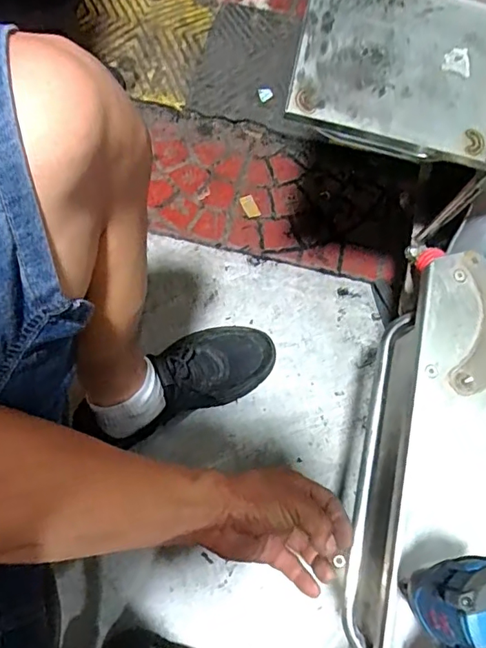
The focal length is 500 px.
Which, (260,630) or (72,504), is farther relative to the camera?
(260,630)

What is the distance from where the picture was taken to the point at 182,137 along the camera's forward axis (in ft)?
2.948

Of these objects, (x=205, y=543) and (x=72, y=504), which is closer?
(x=72, y=504)

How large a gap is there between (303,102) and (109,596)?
0.623 metres

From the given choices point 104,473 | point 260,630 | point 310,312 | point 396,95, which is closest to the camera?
point 104,473

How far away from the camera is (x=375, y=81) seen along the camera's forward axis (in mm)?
479

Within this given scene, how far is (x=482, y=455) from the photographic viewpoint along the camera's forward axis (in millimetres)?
448

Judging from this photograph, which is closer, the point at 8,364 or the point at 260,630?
the point at 8,364

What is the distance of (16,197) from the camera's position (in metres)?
0.256

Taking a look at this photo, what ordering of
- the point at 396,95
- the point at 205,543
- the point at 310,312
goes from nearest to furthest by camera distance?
the point at 205,543, the point at 396,95, the point at 310,312

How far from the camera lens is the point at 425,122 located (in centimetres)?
48.0

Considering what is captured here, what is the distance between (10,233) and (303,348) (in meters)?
0.534

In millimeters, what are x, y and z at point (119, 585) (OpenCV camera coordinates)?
(-160, 340, 645)

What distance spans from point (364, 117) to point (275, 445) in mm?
436

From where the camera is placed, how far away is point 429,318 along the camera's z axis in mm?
482

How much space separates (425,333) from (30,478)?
358 mm

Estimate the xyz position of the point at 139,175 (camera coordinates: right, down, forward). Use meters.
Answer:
(-0.069, -0.099, 0.339)

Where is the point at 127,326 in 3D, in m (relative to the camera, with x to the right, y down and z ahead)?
(-0.098, 0.002, 0.429)

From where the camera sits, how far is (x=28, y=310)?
0.302 metres

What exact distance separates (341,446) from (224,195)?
441 mm

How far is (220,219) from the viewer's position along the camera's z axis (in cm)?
81.9

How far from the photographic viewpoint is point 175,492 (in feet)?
1.290

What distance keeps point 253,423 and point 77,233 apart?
1.543 ft
